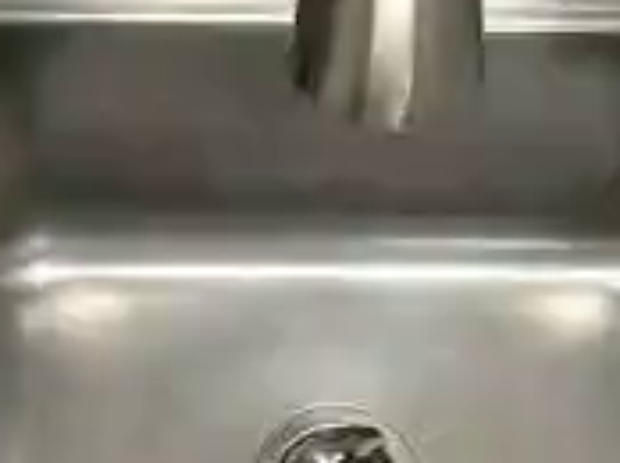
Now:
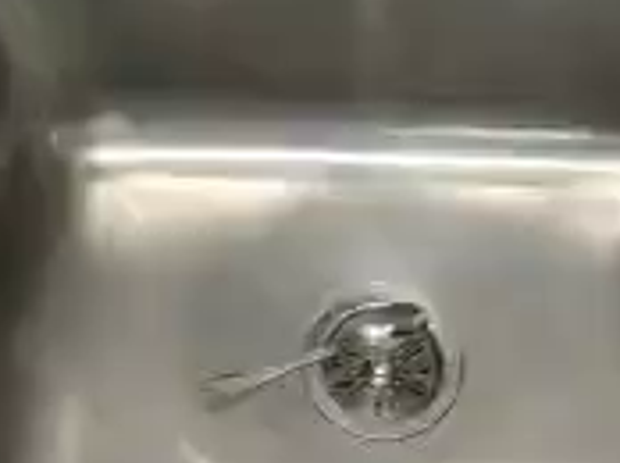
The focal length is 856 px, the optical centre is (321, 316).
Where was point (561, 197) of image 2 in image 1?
[527, 309]
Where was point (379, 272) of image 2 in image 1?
[333, 391]
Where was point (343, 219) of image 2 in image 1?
[294, 336]
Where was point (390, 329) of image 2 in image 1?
[344, 453]
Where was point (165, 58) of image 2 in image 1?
[98, 176]
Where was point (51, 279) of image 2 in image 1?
out of view
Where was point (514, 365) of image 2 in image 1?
out of view
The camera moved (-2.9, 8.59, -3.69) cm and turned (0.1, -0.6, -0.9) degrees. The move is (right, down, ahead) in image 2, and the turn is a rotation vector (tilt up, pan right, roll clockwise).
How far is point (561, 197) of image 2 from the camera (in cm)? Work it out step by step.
In image 1: (527, 309)
Lens distortion: small
Without the rotation = (527, 309) rotated by (-0.1, 0.6, 0.9) degrees = (537, 314)
Disparity in y = 314 - 197 = 117 px
Pixels from centre = 314 - 316 = -2 px
Depth = (focal length · move down - pixels from centre · move ahead) / disparity = (856 · 8.59 - (-2) · (-3.69)) / 117 = (7353.04 - 7.38) / 117 = 7345.66 / 117 = 62.8 cm
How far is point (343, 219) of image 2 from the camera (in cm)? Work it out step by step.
In image 1: (294, 336)
Lens distortion: small
Without the rotation = (294, 336) rotated by (-0.1, 0.6, 0.9) degrees = (303, 337)
Disparity in y = 337 - 219 = 118 px
Pixels from centre = 337 - 316 = 21 px
Depth = (focal length · move down - pixels from centre · move ahead) / disparity = (856 · 8.59 - 21 · (-3.69)) / 118 = (7353.04 - (-77.49)) / 118 = 7430.53 / 118 = 63.0 cm
